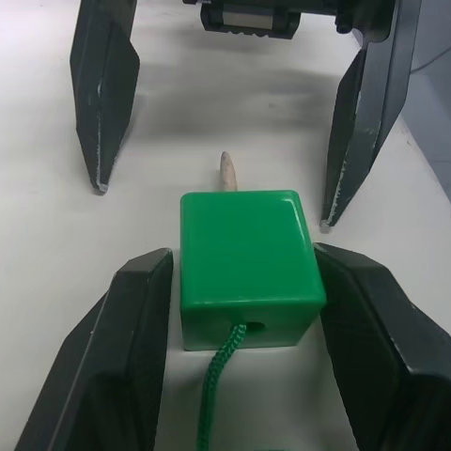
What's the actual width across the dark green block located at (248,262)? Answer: 3.0cm
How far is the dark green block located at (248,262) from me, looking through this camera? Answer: 8.0cm
